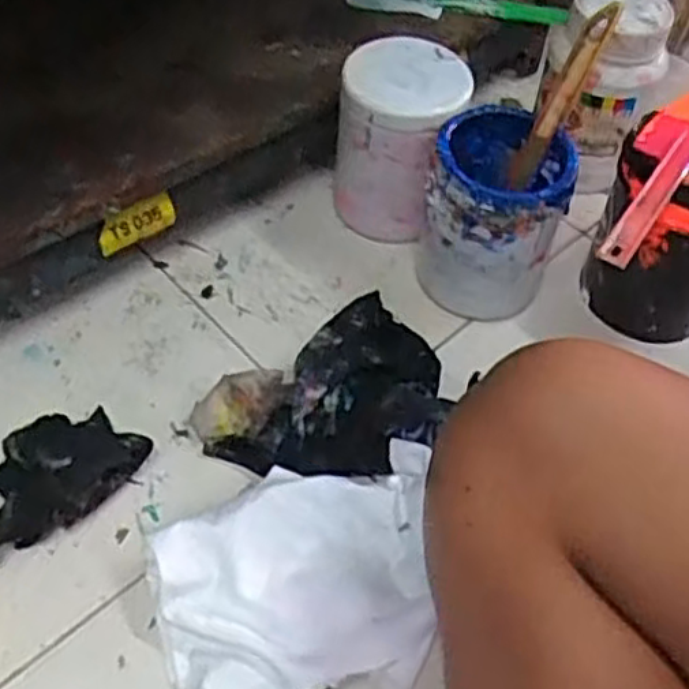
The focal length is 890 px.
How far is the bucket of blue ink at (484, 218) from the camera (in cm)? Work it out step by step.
Edge pixels: (496, 103), (496, 321)
True size ≈ 16.6 cm
Apparent size = 321 - 103 = 218 px
Distance from the camera = focal length · true size / apparent size = 890 · 16.6 / 218 = 67.8 cm
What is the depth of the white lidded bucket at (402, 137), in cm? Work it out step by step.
Edge pixels: (425, 39), (351, 230)
True size ≈ 16.5 cm
Apparent size = √((425 - 351)² + (230 - 39)²) = 205 px
Distance from the camera = focal length · true size / apparent size = 890 · 16.5 / 205 = 71.6 cm
